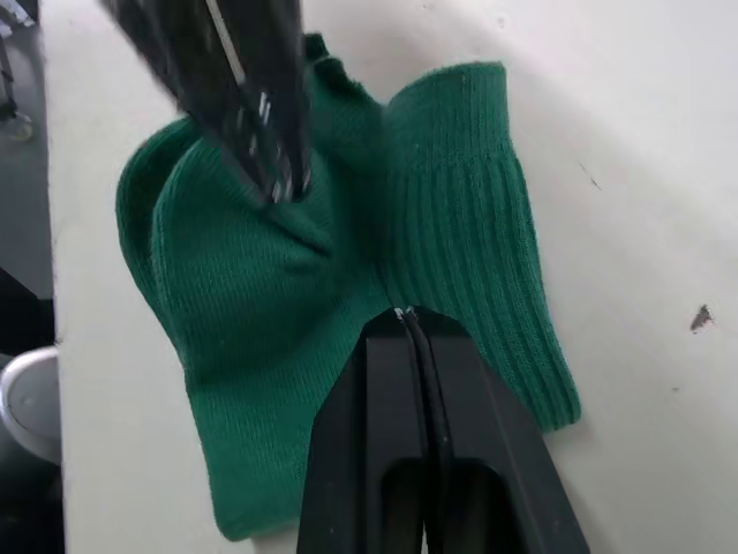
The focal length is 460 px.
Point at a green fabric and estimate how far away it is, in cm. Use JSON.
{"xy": [413, 218], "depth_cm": 11.2}
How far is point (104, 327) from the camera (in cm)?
15.3
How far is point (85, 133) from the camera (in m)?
0.203
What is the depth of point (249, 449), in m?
0.097
